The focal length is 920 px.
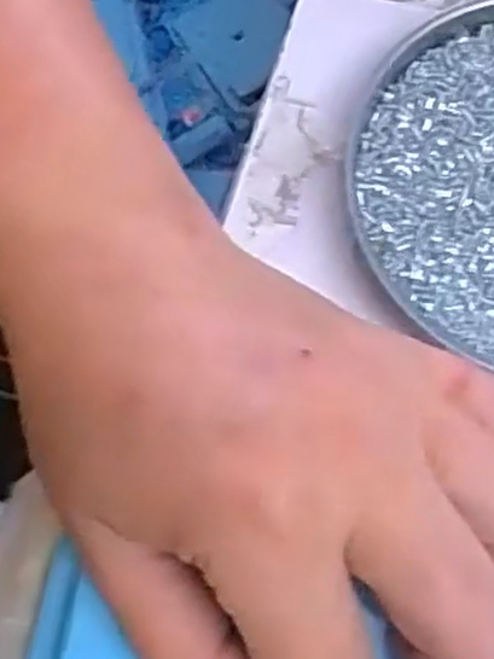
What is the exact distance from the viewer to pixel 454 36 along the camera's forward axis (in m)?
0.31

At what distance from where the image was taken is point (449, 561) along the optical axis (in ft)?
0.60

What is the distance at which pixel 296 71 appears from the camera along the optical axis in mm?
322

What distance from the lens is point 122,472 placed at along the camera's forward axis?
18.9cm

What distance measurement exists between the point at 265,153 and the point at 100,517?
158 millimetres

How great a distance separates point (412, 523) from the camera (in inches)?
7.28

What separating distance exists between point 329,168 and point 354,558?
16.3 centimetres

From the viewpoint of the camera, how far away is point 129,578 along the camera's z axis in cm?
20.6

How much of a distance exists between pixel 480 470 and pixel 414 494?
0.02m

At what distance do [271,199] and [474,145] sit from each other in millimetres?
72

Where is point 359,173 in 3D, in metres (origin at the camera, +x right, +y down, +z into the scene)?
(0.037, -0.052, 0.298)

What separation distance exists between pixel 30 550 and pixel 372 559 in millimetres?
109

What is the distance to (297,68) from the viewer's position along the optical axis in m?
0.32

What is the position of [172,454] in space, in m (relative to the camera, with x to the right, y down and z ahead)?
(-0.014, 0.023, 0.183)

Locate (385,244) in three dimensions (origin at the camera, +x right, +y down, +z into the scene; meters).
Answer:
(0.045, -0.027, 0.291)

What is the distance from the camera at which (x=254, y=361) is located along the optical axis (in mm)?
194

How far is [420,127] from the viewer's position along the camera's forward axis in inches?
11.80
